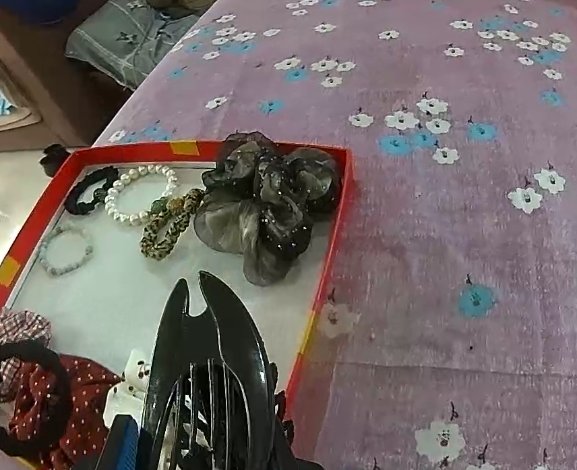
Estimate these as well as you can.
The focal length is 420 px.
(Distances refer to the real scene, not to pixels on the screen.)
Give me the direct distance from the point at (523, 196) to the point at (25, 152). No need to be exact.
Roughly 257 cm in a straight line.
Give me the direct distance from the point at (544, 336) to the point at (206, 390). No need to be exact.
Roughly 20 cm in a straight line.
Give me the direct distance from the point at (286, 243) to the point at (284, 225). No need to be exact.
Roughly 1 cm in a straight line.
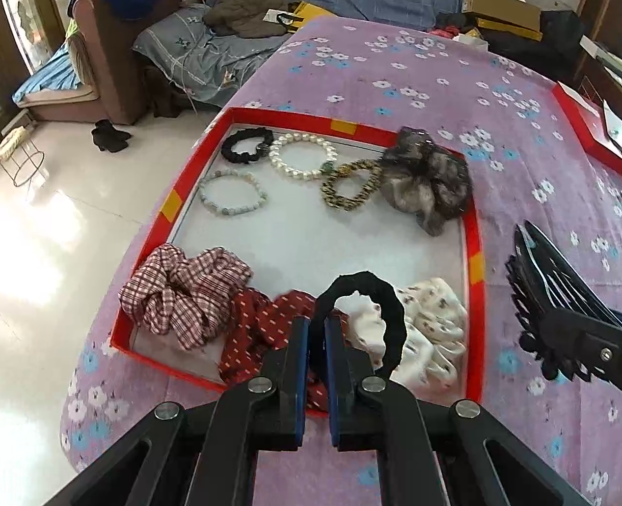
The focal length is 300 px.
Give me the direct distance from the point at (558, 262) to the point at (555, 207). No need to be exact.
Roughly 26 cm in a straight line.
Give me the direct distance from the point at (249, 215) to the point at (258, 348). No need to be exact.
Roughly 12 cm in a straight line.
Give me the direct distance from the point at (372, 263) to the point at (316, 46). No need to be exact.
Roughly 42 cm in a straight line.
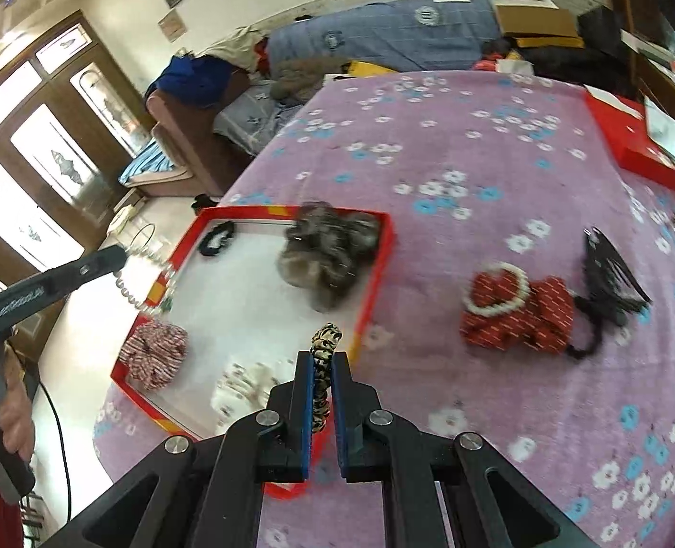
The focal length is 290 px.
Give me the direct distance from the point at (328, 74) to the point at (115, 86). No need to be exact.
Roughly 285 cm in a straight line.
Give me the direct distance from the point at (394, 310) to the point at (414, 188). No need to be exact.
Roughly 16 cm in a straight line.
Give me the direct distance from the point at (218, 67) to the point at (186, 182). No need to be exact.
Roughly 92 cm in a straight line.
